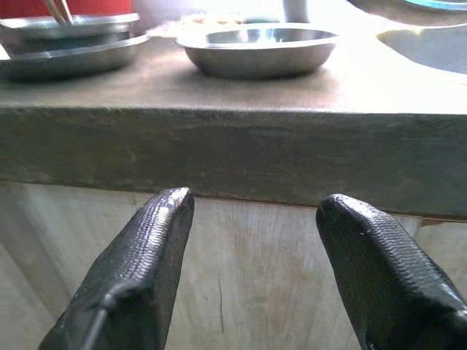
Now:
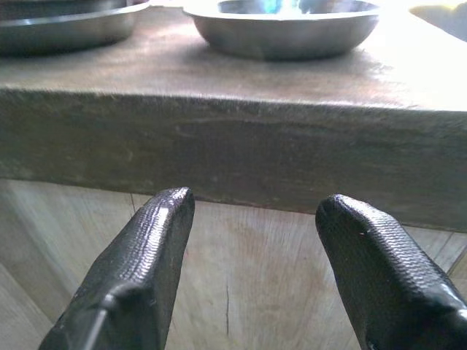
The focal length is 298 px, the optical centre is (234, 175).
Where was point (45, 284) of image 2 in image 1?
[52, 288]
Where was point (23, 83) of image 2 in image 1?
[48, 102]
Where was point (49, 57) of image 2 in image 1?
[65, 81]
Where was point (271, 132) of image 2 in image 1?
[244, 134]
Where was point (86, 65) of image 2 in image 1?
[97, 87]
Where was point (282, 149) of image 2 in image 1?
[254, 148]
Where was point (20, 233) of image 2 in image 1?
[32, 237]
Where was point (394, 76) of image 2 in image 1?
[343, 89]
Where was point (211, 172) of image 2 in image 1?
[199, 169]
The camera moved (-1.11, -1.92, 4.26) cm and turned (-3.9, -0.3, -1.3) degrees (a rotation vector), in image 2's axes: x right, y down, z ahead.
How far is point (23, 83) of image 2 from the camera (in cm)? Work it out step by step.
Match in image 1: (48, 102)
Lens distortion: small
With the camera's turn undone = (48, 102) rotated by (3.9, 0.3, 1.3) degrees = (48, 76)
Parallax in x = 48 − 23 = 25 px
Pixels from centre = 48 − 234 = -186 px
Depth = (focal length × move right − pixels from centre × move ahead) / parallax = (298 × (-1.11) − (-186) × 4.26) / 25 = (-330.78 − (-792.36)) / 25 = 461.58 / 25 = 18.5 cm
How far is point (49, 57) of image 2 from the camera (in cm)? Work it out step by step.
Match in image 1: (65, 81)
Lens distortion: small
With the camera's turn undone = (65, 81) rotated by (3.9, 0.3, 1.3) degrees = (65, 55)
Parallax in x = 65 − 49 = 16 px
Pixels from centre = 65 − 234 = -169 px
Depth = (focal length × move right − pixels from centre × move ahead) / parallax = (298 × (-1.11) − (-169) × 4.26) / 16 = (-330.78 − (-719.94)) / 16 = 389.16 / 16 = 24.3 cm
